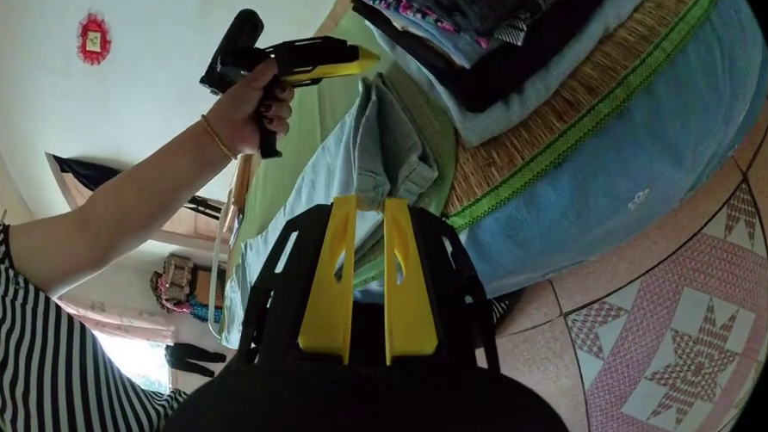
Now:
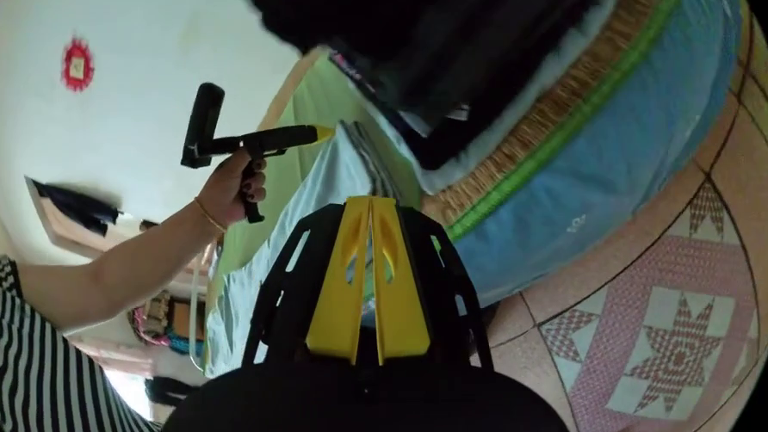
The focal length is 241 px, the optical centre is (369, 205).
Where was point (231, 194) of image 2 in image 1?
moved
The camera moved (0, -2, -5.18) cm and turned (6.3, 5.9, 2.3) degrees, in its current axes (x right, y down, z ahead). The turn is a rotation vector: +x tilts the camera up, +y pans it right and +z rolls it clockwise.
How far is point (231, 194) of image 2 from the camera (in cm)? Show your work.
Same point in image 1: it moved, so can't triangulate
Depth ≈ 29.8 cm
